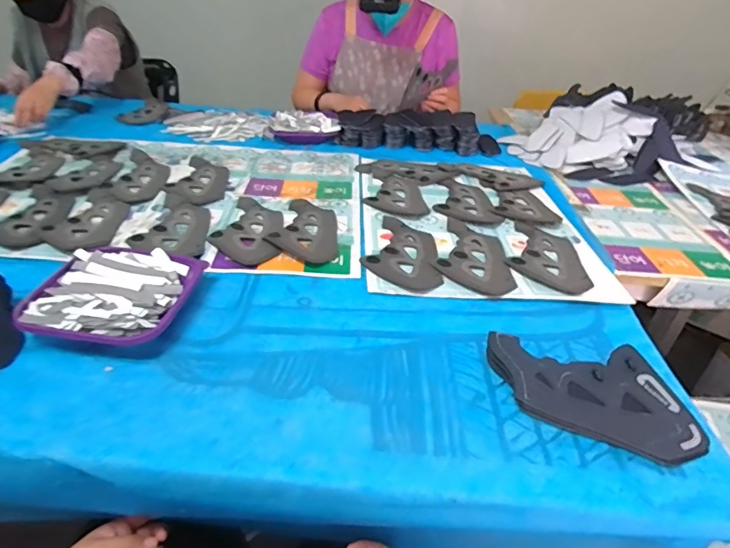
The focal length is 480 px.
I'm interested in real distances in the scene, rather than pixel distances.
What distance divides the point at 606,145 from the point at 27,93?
4.631ft

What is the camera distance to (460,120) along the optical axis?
1274 mm

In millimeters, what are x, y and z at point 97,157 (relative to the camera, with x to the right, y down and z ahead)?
(-590, -256, 1016)

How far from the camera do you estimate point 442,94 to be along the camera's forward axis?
134.3 cm

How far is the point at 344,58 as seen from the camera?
1488mm

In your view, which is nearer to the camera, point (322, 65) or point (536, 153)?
point (536, 153)

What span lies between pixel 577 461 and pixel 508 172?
750 mm

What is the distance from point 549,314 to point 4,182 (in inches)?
37.51

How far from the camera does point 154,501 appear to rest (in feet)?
1.463

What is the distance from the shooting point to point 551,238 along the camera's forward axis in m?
0.853

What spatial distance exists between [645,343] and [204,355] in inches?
22.32

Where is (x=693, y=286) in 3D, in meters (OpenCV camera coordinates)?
(0.533, 0.020, 0.810)

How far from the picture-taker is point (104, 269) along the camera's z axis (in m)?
0.615

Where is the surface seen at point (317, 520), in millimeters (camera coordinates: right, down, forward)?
(-47, 238, 462)

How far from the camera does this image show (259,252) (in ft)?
2.461

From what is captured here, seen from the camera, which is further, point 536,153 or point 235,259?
point 536,153

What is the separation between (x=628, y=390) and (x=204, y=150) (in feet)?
3.142

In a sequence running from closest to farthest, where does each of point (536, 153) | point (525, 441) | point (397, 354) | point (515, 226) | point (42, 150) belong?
point (525, 441), point (397, 354), point (515, 226), point (42, 150), point (536, 153)

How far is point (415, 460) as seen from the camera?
0.473m

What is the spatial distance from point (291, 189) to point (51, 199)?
43.5cm

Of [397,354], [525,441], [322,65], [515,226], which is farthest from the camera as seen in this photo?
[322,65]

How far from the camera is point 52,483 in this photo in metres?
0.443
